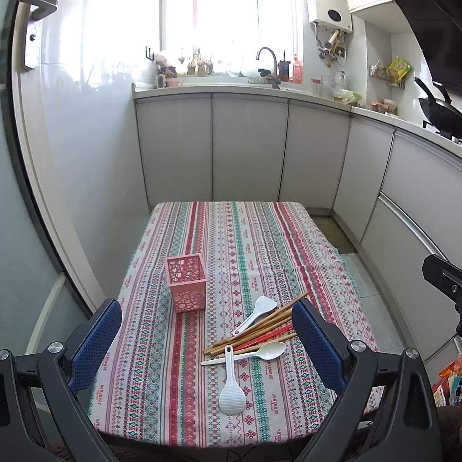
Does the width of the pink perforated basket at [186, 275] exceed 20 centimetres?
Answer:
no
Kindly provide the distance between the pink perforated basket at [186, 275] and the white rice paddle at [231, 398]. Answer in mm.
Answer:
278
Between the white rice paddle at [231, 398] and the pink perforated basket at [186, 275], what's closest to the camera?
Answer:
white rice paddle
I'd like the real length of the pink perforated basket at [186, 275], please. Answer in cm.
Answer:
11.9
